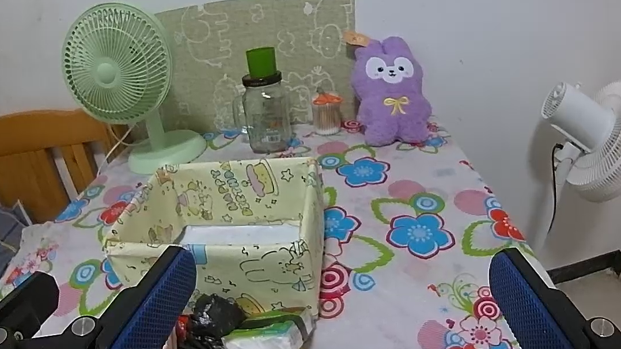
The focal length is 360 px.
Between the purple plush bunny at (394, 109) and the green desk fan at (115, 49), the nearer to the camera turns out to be the green desk fan.
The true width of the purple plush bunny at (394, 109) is 5 inches.
